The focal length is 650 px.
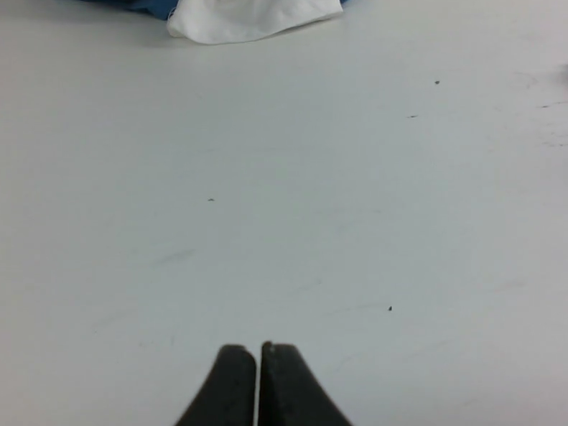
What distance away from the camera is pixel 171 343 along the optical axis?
0.290 meters

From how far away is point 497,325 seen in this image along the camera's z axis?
0.283 m

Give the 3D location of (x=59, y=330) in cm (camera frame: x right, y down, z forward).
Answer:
(-10.6, 5.6, 30.1)

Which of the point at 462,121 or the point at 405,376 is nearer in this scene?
the point at 405,376

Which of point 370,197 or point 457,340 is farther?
point 370,197

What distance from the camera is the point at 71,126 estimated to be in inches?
17.80

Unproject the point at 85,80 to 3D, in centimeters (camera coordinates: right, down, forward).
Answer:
(-15.7, -10.5, 50.8)

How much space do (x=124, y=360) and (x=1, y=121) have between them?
264mm

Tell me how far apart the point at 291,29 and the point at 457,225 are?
0.276m

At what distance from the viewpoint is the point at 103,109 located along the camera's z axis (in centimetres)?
46.9

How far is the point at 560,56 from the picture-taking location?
467 mm

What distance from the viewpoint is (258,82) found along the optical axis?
0.478 meters

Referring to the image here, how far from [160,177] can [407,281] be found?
0.168 m

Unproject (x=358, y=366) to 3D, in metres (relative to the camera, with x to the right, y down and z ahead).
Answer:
(0.031, 0.064, 0.272)

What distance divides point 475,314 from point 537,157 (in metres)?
0.128

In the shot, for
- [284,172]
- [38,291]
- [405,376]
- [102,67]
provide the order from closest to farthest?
[405,376] → [38,291] → [284,172] → [102,67]

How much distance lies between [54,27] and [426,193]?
413 millimetres

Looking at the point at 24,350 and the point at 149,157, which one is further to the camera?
the point at 149,157

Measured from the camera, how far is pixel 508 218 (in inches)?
13.28

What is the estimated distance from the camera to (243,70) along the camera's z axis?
0.495m

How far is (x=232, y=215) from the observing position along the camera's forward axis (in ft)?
1.173

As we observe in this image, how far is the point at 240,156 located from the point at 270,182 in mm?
35

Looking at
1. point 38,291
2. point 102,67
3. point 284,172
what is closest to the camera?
point 38,291
